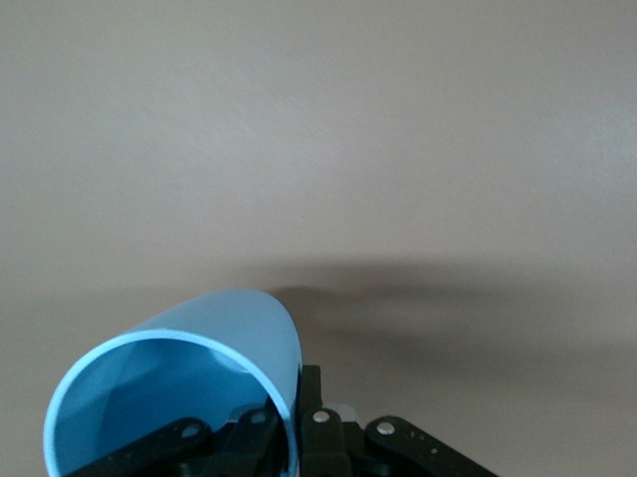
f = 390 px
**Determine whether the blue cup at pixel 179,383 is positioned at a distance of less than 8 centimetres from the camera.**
No.

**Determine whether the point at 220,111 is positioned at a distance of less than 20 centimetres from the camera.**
No.

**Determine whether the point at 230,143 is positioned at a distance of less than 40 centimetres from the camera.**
Yes.

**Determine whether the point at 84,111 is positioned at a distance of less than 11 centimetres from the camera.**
No.

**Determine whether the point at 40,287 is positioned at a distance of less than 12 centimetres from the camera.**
No.

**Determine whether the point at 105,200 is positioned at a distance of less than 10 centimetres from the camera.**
No.

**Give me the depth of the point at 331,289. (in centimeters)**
27.2 centimetres.

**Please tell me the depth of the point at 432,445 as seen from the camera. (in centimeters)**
10.2 centimetres.

